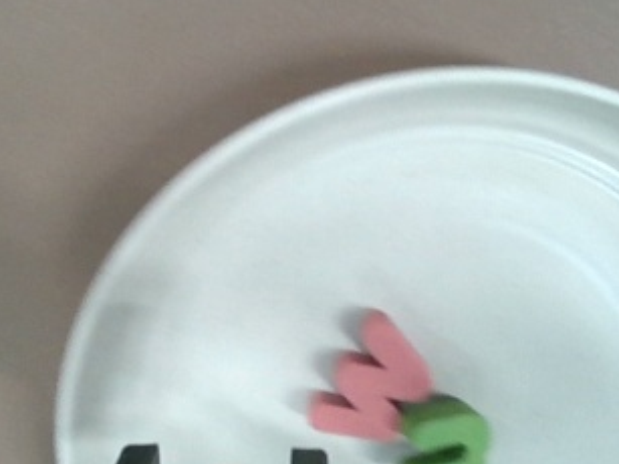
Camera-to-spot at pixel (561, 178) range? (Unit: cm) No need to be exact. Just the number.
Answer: 20
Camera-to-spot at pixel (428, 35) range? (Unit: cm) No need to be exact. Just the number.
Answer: 19
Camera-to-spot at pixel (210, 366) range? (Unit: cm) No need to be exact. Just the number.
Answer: 21
